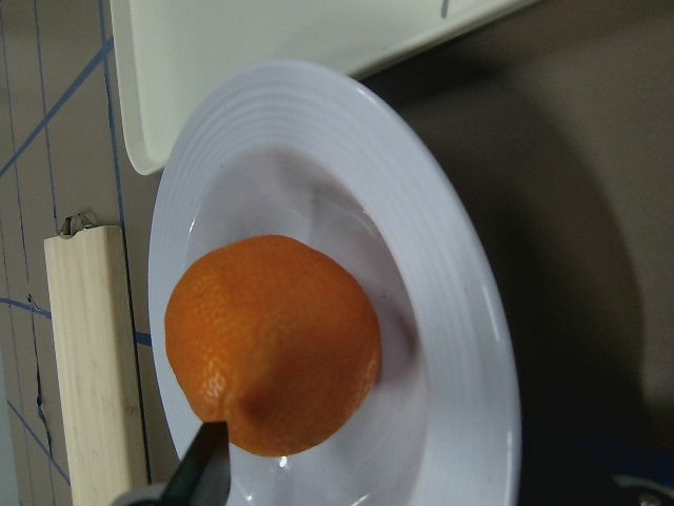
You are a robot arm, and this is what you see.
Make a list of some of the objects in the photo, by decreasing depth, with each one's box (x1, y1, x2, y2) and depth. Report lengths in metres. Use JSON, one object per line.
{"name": "light wooden block", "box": [44, 227, 146, 506], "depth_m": 0.442}
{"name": "white plastic tray", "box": [111, 0, 535, 175], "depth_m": 0.301}
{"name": "white plate", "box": [150, 61, 520, 506], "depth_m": 0.167}
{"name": "orange fruit", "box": [165, 235, 381, 456], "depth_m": 0.141}

